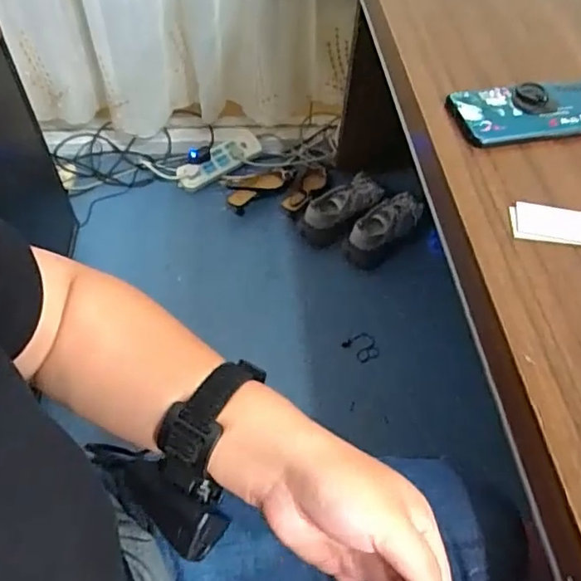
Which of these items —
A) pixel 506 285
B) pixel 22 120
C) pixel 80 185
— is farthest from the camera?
pixel 80 185

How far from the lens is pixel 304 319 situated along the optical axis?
1.346 metres

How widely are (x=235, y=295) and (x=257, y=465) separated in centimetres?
110.4

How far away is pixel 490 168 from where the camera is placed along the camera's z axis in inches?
19.20

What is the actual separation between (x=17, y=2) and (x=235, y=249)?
2.366 feet

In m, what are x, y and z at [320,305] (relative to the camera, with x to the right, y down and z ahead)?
(0.074, 0.033, 1.343)

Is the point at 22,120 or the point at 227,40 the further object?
the point at 227,40

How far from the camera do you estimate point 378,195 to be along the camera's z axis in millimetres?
1377

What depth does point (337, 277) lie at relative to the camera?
1.347 meters

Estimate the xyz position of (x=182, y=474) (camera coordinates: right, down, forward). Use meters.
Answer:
(-0.065, 0.109, 0.342)

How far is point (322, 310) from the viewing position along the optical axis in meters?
1.336

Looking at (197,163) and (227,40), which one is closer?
(227,40)

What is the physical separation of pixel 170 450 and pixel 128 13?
3.899 ft

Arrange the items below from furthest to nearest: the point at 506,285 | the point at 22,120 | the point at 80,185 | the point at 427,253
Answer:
1. the point at 80,185
2. the point at 427,253
3. the point at 22,120
4. the point at 506,285

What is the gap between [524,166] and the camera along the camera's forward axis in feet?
1.614

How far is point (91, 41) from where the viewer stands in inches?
49.44

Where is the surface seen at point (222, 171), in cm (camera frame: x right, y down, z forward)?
(-18.2, -31.8, 144.4)

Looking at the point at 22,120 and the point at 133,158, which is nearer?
the point at 22,120

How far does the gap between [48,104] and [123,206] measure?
305 millimetres

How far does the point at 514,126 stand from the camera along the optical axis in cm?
48.2

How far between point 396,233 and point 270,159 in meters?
0.413

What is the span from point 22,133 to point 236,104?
0.565 meters

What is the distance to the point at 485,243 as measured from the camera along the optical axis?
40.6cm
